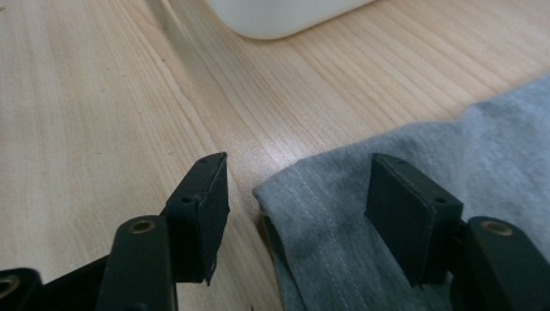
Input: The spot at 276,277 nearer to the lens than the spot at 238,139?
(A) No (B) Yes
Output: B
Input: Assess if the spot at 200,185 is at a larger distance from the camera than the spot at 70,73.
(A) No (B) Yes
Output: A
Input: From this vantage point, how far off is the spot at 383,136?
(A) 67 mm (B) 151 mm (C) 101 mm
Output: C
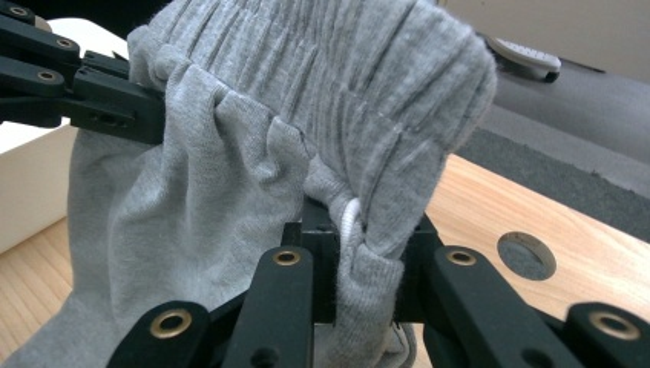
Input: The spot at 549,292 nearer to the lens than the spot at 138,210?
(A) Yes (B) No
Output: B
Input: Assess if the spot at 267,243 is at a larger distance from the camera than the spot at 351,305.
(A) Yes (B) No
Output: A
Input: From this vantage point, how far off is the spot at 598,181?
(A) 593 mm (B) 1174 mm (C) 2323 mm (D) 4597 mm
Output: B
